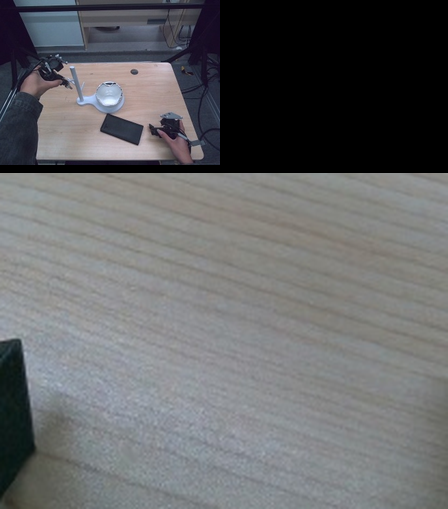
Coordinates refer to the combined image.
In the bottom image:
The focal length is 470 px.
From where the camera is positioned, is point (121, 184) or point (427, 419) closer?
point (427, 419)

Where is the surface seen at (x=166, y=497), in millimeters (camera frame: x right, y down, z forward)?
(-11, 30, 91)

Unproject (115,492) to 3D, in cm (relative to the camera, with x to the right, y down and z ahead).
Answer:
(-2.1, 2.9, 9.1)

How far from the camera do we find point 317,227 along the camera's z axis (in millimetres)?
119

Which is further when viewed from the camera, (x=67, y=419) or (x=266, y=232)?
(x=266, y=232)

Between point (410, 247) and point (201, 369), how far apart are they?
0.061 meters

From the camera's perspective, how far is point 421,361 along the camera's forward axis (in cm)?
10.4

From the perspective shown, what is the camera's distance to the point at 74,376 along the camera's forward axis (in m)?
0.101

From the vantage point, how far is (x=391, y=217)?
0.397 feet

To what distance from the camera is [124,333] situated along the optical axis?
106 millimetres

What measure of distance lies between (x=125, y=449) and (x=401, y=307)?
7.0cm

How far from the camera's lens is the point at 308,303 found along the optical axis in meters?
0.110

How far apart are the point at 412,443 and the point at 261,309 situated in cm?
4.3

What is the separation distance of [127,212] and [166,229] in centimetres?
1.2

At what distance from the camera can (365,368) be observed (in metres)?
0.103

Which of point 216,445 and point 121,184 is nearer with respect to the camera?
point 216,445

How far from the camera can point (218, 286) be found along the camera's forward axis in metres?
0.111
